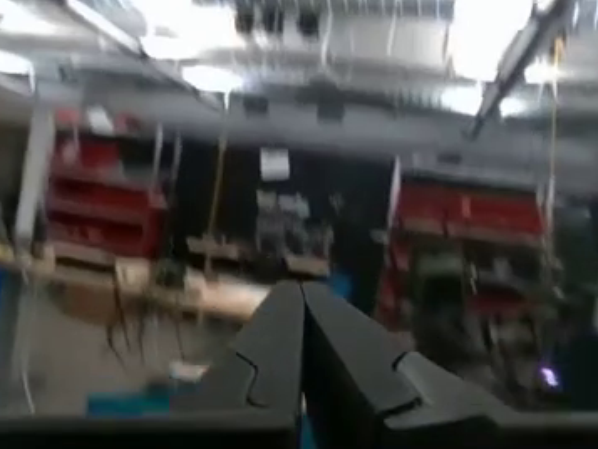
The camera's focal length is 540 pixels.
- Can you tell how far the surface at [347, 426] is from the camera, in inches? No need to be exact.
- About 3 inches from the camera.
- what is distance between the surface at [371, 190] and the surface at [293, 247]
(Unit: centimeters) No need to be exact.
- Roughly 85 centimeters in a straight line.
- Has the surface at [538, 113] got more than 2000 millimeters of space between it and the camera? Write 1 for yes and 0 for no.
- 1
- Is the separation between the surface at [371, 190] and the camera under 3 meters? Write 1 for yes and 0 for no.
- 0
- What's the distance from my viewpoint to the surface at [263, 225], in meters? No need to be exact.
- The surface at [263, 225] sits about 5.00 meters away.
